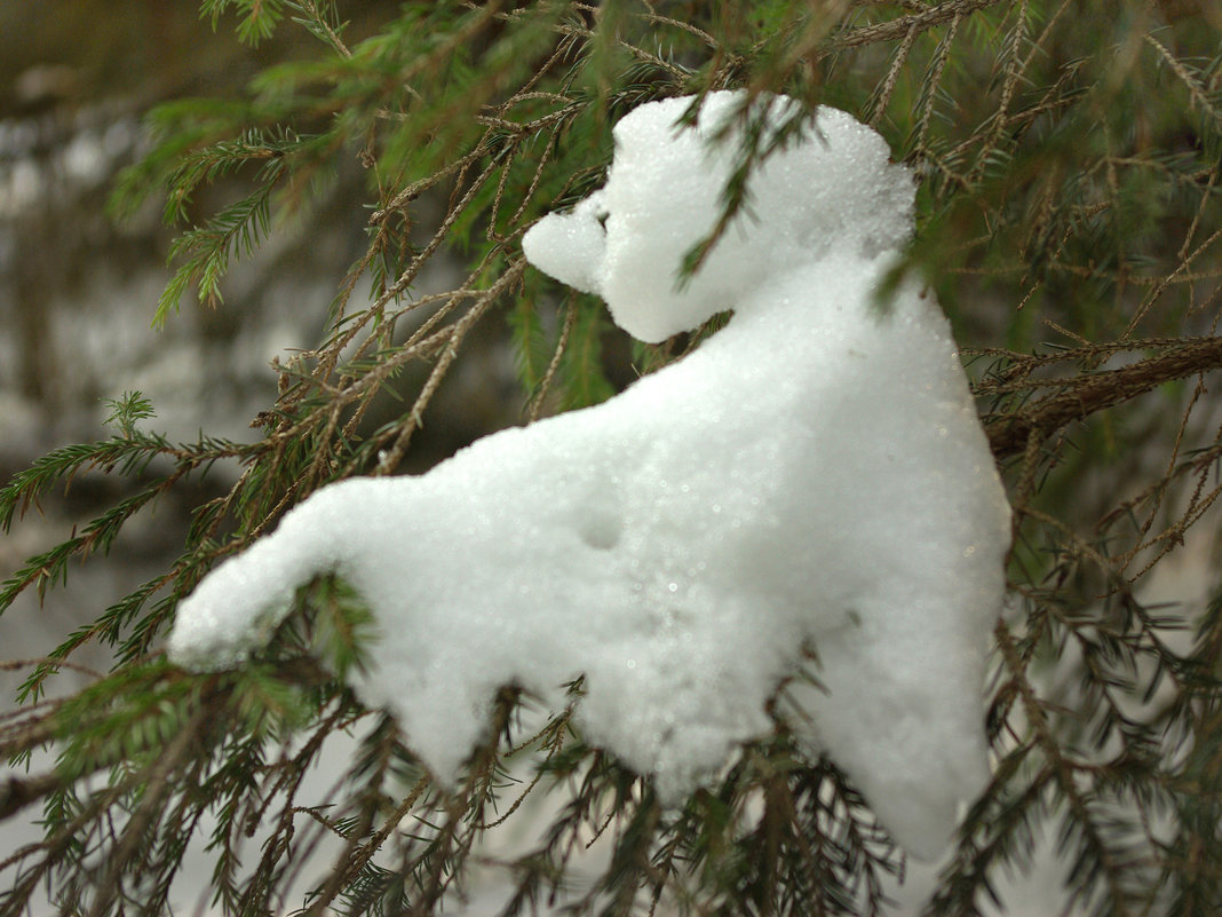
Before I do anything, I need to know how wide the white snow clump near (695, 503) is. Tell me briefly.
The width of the white snow clump near (695, 503) is 25.0 centimetres.
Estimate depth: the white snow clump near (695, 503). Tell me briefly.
The distance between the lens and the white snow clump near (695, 503) is 33.5 centimetres.
